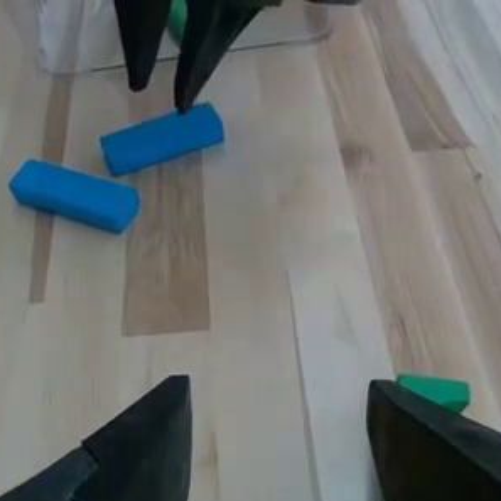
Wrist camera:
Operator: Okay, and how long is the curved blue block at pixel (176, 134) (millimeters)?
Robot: 76 mm.
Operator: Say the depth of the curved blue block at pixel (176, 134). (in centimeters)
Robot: About 34.0 cm from the camera.
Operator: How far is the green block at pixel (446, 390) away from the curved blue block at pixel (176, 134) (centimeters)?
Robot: Around 22.0 cm, point to point.
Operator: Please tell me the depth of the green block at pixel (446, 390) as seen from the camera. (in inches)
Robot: It's roughly 8.9 in from the lens.
